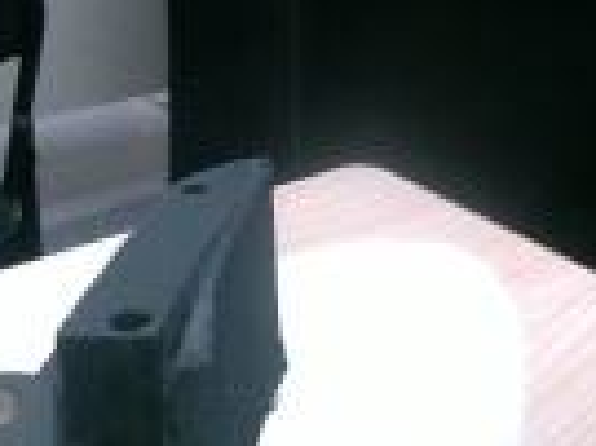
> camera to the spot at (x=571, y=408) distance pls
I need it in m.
0.493 metres
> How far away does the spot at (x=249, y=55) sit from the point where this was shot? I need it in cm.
165.2 centimetres
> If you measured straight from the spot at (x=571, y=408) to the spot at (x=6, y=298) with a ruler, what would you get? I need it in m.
0.311 metres
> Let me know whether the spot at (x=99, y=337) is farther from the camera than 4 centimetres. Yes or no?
yes
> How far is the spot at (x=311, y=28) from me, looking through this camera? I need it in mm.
1693 millimetres
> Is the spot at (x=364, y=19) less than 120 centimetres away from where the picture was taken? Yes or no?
no
